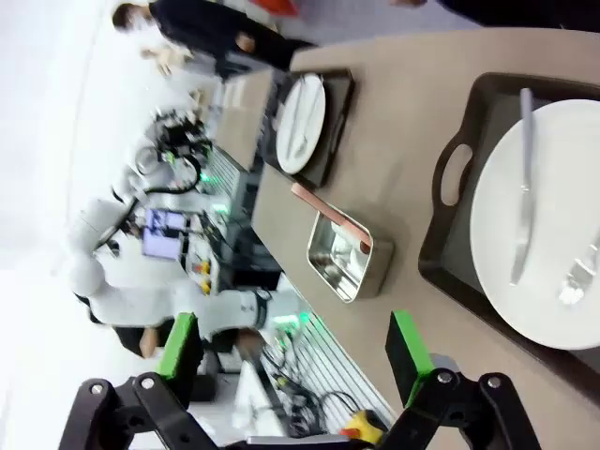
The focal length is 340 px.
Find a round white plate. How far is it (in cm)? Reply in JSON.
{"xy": [298, 135], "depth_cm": 87.1}
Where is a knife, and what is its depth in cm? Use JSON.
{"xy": [528, 202], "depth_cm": 31.4}
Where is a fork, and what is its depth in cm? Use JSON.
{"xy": [579, 277], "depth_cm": 25.3}
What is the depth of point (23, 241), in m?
3.552
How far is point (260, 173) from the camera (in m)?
1.973
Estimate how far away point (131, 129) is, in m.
3.684
